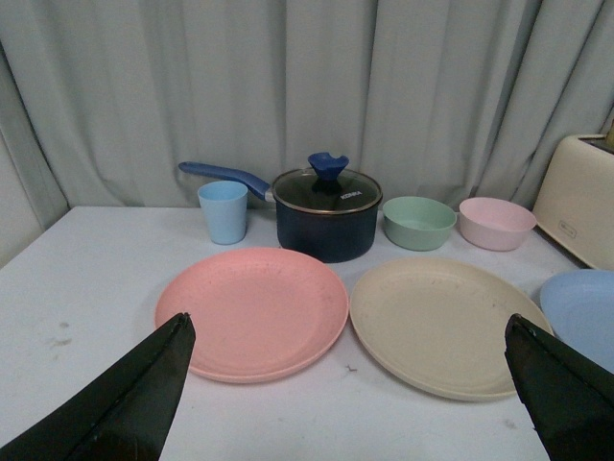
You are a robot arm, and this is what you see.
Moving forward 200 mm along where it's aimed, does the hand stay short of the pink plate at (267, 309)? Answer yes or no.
yes

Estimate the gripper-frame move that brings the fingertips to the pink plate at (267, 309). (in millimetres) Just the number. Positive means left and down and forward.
(58, 253, 295)

